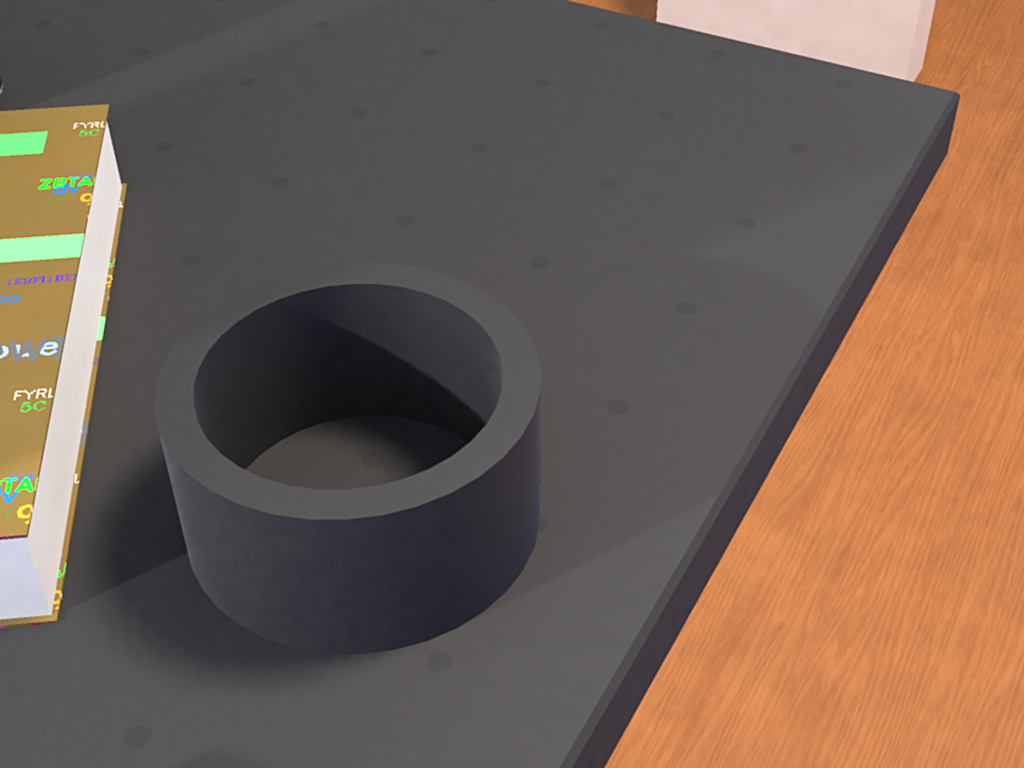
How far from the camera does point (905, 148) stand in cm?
51.7

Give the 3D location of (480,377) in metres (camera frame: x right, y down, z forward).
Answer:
(-0.008, -0.002, 0.383)

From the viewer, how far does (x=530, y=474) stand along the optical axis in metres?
0.356

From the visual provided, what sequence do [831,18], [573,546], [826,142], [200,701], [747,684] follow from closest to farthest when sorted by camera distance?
1. [200,701]
2. [573,546]
3. [826,142]
4. [747,684]
5. [831,18]

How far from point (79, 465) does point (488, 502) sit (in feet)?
0.427

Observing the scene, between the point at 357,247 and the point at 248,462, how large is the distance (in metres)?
0.104

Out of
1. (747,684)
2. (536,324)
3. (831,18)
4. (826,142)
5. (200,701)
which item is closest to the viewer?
(200,701)

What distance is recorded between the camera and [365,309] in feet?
1.278

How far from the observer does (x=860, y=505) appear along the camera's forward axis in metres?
1.437

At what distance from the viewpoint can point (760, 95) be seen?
0.546 metres

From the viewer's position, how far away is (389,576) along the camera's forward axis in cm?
33.5

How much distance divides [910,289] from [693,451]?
4.472 feet

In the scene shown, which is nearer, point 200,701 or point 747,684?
point 200,701

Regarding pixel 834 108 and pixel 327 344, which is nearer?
pixel 327 344

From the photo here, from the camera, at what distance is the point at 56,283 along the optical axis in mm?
410

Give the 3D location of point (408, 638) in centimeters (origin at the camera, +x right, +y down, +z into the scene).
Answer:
(-2.5, 6.2, 35.2)

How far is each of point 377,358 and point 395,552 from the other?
85 millimetres

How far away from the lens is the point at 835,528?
141.5cm

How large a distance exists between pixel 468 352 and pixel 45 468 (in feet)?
0.368

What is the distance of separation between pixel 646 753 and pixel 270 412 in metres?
0.899

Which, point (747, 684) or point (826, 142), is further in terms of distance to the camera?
point (747, 684)

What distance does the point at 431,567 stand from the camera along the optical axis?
338 mm

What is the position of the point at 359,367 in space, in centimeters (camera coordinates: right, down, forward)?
(-4.3, -0.5, 40.3)
